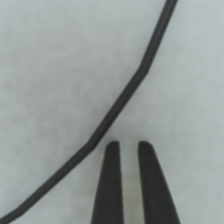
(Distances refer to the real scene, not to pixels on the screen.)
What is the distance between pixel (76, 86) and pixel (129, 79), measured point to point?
1.5 cm.
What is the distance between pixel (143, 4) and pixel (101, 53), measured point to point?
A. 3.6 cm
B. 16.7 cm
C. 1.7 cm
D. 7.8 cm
C
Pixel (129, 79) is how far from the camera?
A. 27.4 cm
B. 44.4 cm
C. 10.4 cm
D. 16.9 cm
C
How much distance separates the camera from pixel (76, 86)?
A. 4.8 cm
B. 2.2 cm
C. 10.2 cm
C
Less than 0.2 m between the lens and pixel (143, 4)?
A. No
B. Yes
B
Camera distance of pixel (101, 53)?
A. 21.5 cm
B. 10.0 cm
B
